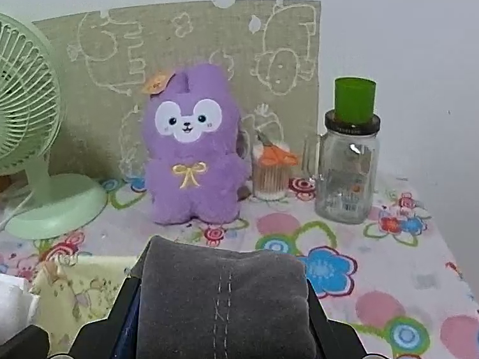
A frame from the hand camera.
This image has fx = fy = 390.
Does the purple plush at (196, 171) fit in 3 in of space side to side? (Y/N) -> N.
How long would a straight line from the purple plush at (196, 171) to the dark grey drawstring pouch at (224, 353) be? Use inches. -> The distance separating the purple plush at (196, 171) and the dark grey drawstring pouch at (224, 353) is roughly 16.8 in.
From this vantage point, how far off is the dark grey drawstring pouch at (224, 353)? Use inches. -> The photo places the dark grey drawstring pouch at (224, 353) at a depth of 3.3 in.
